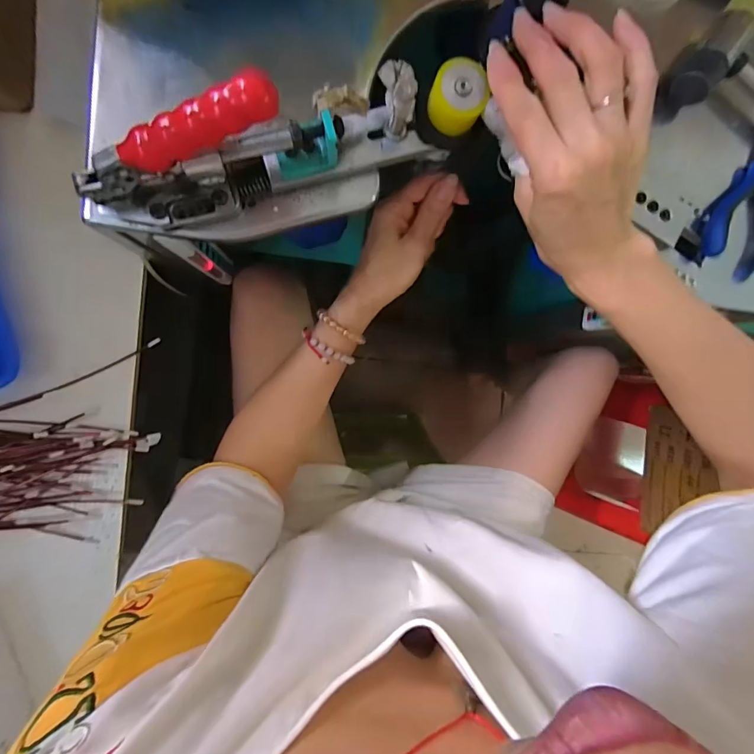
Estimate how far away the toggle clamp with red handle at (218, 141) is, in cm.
23.3
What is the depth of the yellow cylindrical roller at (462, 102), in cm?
26.0
